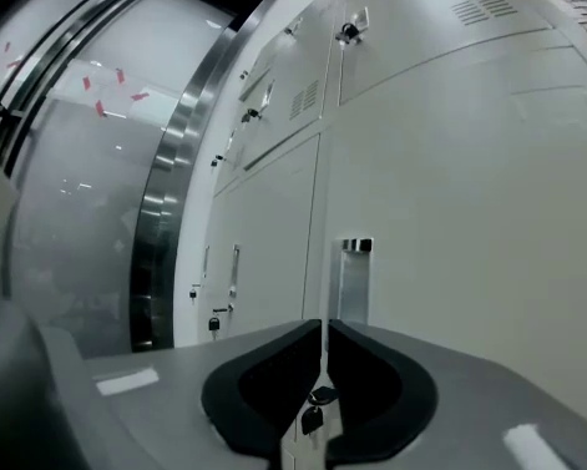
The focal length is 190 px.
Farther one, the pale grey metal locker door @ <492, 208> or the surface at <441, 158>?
the surface at <441, 158>
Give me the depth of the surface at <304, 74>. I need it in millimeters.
about 328 mm
